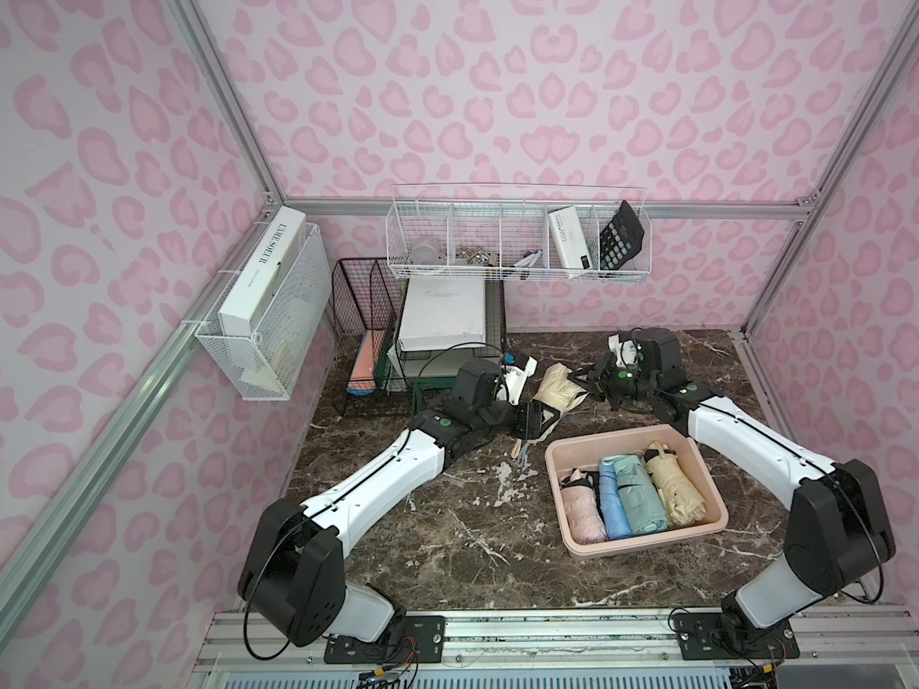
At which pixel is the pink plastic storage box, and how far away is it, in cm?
(625, 488), 82.4 cm
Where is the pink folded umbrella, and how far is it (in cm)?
(586, 516), 81.6 cm
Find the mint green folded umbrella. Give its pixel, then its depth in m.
(644, 511), 0.768 m
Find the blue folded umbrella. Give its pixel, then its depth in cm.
(617, 526), 79.3 cm
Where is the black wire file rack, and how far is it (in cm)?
(381, 362), 107.6 cm
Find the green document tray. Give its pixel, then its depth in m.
(425, 370), 0.696 m
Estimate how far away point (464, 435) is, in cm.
61.3
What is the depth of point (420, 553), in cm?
84.7
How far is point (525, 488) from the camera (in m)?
0.933
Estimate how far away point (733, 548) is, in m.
0.849
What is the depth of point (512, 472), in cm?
95.7
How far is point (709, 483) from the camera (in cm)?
78.4
